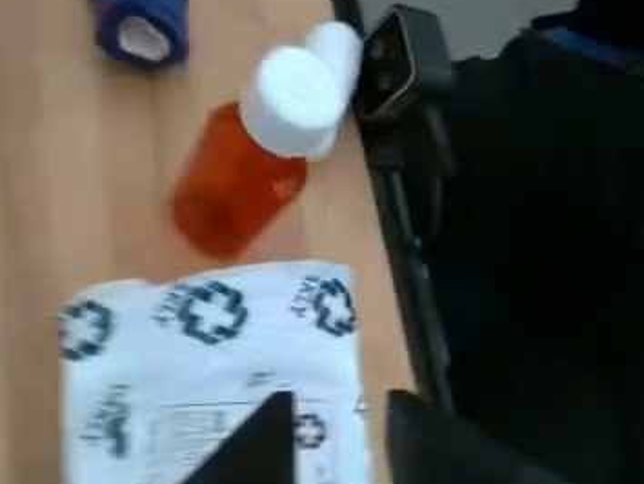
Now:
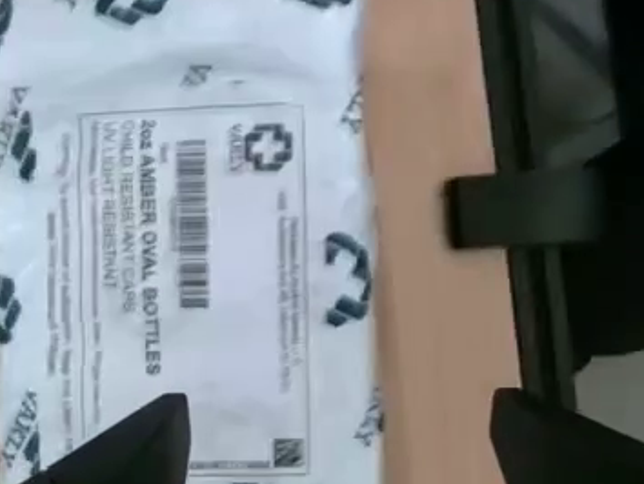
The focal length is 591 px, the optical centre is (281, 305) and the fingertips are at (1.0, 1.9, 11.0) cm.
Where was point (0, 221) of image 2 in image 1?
out of view
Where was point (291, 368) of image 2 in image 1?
out of view
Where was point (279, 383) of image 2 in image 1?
out of view
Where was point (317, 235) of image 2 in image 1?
out of view
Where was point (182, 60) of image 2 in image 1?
[249, 369]
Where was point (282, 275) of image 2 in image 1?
out of view
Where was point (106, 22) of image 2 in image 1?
[191, 341]
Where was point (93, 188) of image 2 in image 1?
[176, 463]
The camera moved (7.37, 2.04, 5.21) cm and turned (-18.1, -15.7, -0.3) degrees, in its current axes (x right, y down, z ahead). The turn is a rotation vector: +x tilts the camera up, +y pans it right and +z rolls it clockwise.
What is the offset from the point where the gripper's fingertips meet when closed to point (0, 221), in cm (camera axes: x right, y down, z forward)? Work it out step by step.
Match in image 1: out of view, so can't triangulate
Estimated depth ~ 16.6 cm
Right of the camera = (x - centre x) * depth / focal length = (0 - 281) * 16.6 / 591 = -7.9 cm
Down from the camera = (y - centre y) * depth / focal length = (221 - 305) * 16.6 / 591 = -2.4 cm
From the fingertips = (right, down, depth) - fingertips = (-7.9, -2.4, 16.6) - (1.0, 1.9, 11.0) = (-8.9, -4.3, 5.6) cm
Would closing now pinch that exact spot? no
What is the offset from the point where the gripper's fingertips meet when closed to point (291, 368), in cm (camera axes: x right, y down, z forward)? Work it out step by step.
Match in image 1: out of view, so can't triangulate
Estimated depth ~ 16.7 cm
Right of the camera = (x - centre x) * depth / focal length = (291 - 281) * 16.7 / 591 = 0.3 cm
Down from the camera = (y - centre y) * depth / focal length = (368 - 305) * 16.7 / 591 = 1.8 cm
From the fingertips = (right, down, depth) - fingertips = (0.3, 1.8, 16.7) - (1.0, 1.9, 11.0) = (-0.7, -0.1, 5.7) cm
Would closing now pinch that exact spot? no
